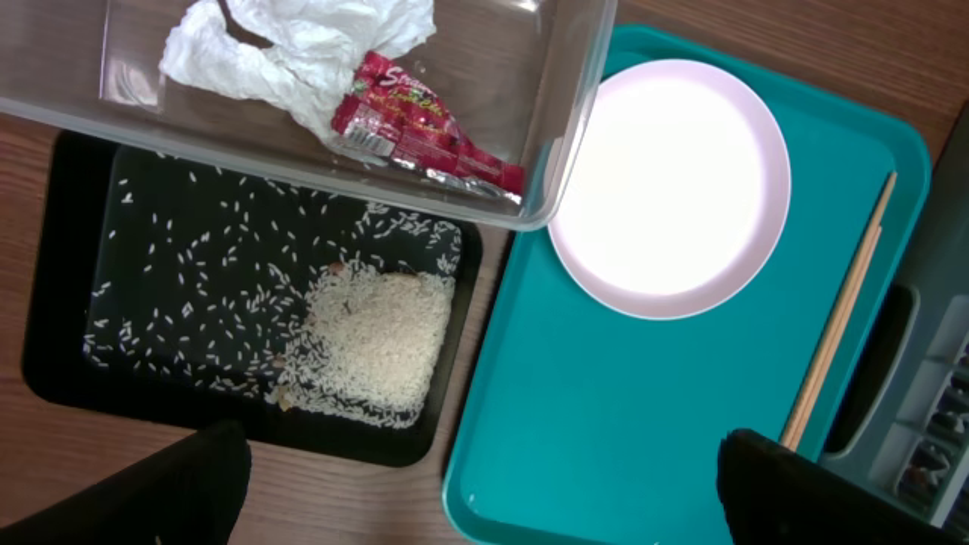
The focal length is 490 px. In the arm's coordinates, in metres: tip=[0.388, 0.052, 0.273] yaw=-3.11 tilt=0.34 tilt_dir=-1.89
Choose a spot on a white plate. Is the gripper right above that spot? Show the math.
White plate: at (668, 224)
Spot straight below the gripper: (440, 267)
Error right in the image ≈ 0.173 m
Error up in the image ≈ 0.033 m
Image right, in the arm's axes = (cos(yaw), sin(yaw)) = (cos(-3.11), sin(-3.11)) = (-1.000, -0.032)
Image up, in the arm's axes = (-sin(yaw), cos(yaw)) = (0.032, -1.000)
Move = error right · image right + error up · image up = 0.173 · (-1.000, -0.032) + 0.033 · (0.032, -1.000) = (-0.172, -0.039) m
Goal = tip + move = (0.388, 0.052) + (-0.172, -0.039) = (0.216, 0.013) m
Distance to move = √((-0.172)² + (-0.039)²) = 0.176 m
Lined up (within 0.02 m)? 0.176 ≥ 0.02, so no
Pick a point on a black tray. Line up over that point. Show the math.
Black tray: at (112, 388)
Spot straight below the gripper: (440, 267)
Error right in the image ≈ -0.237 m
Error up in the image ≈ -0.086 m
Image right, in the arm's axes = (cos(yaw), sin(yaw)) = (cos(-3.11), sin(-3.11)) = (-1.000, -0.032)
Image up, in the arm's axes = (-sin(yaw), cos(yaw)) = (0.032, -1.000)
Move = error right · image right + error up · image up = -0.237 · (-1.000, -0.032) + (-0.086) · (0.032, -1.000) = (0.234, 0.094) m
Goal = tip + move = (0.388, 0.052) + (0.234, 0.094) = (0.622, 0.146) m
Distance to move = √(0.234² + 0.094²) = 0.252 m
Lined up already (within 0.02 m)? 0.252 ≥ 0.02, so no
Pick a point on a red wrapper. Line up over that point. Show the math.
Red wrapper: at (395, 121)
Spot straight below the gripper: (440, 267)
Error right in the image ≈ -0.030 m
Error up in the image ≈ 0.101 m
Image right, in the arm's axes = (cos(yaw), sin(yaw)) = (cos(-3.11), sin(-3.11)) = (-1.000, -0.032)
Image up, in the arm's axes = (-sin(yaw), cos(yaw)) = (0.032, -1.000)
Move = error right · image right + error up · image up = -0.030 · (-1.000, -0.032) + 0.101 · (0.032, -1.000) = (0.033, -0.100) m
Goal = tip + move = (0.388, 0.052) + (0.033, -0.100) = (0.421, -0.048) m
Distance to move = √(0.033² + (-0.100)²) = 0.105 m
Lined up already (within 0.02 m)? 0.105 ≥ 0.02, so no
